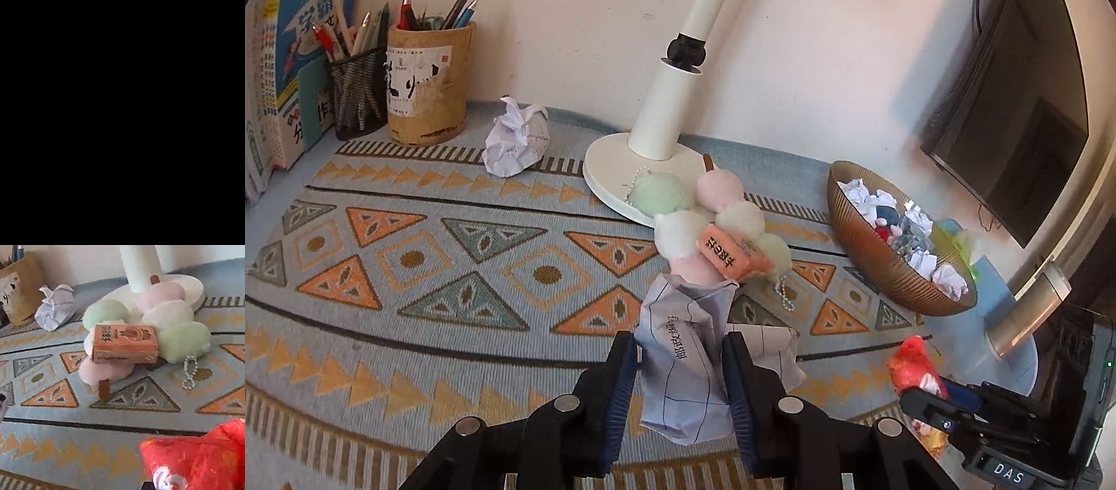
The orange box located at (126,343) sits 24 cm from the camera.
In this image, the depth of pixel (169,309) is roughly 27 cm.
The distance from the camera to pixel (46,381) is 32 cm.
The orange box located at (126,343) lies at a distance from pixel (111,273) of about 28 cm.
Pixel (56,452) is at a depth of 23 cm.
